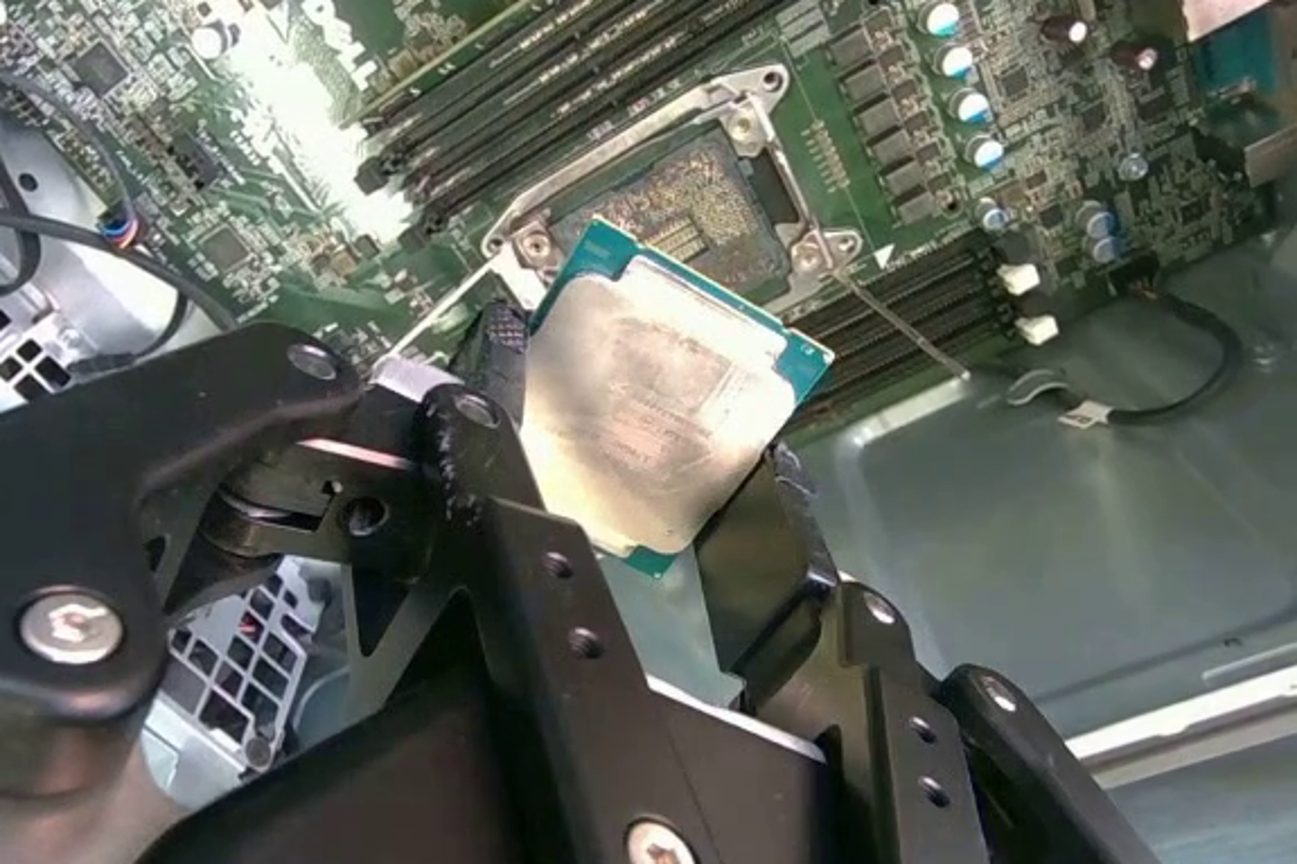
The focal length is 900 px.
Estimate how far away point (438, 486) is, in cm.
10.4
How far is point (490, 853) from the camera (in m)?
0.066
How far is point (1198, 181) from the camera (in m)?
0.264
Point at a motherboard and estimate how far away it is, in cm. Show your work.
Pixel: (346, 120)
Opposite edges: (122, 160), (1271, 160)
Size in the image = 1271 - 122 = 1149 px
Real size ≈ 32.3 cm
Depth = focal length · real size / size in the image = 900 · 32.3 / 1149 = 25.3 cm
